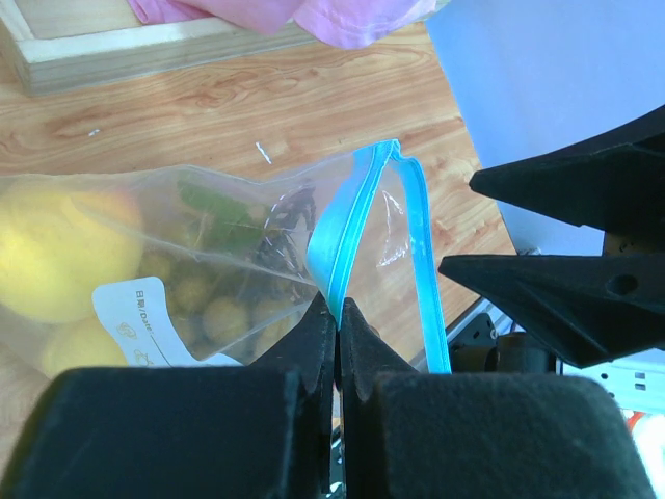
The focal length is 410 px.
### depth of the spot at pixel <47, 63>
Roughly 28.3 centimeters.

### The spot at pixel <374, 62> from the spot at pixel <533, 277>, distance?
I'd say 47.4 centimeters.

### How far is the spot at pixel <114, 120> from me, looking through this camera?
Somewhere near 34.8 centimeters.

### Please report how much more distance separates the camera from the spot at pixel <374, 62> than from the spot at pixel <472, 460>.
The gap is 52.4 centimeters.

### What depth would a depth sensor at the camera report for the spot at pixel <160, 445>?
Close to 3.0 centimeters.

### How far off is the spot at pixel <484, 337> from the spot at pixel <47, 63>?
About 57.8 centimeters.

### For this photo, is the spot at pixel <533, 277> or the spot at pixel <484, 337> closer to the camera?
The spot at pixel <533, 277> is the nearer one.

